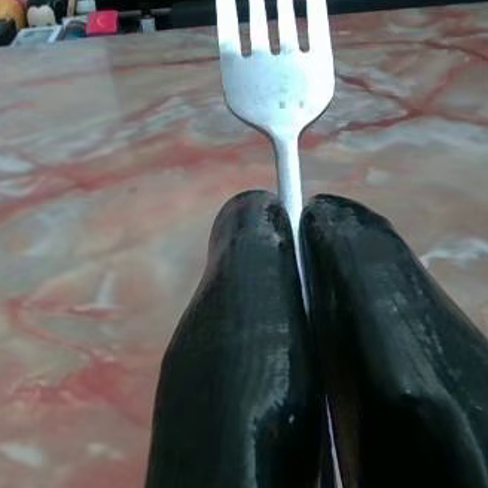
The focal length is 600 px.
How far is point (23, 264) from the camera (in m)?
0.364
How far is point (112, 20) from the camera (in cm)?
120.2
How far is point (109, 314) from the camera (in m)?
0.316
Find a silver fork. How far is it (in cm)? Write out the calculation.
Location: (283, 90)
Edges: (222, 74), (332, 61)
Size in the image = sqrt((332 - 222)^2 + (74 - 61)^2) = 111 px
Real size: about 2.3 cm
Depth = focal length * real size / size in the image = 600 * 2.3 / 111 = 12.4 cm
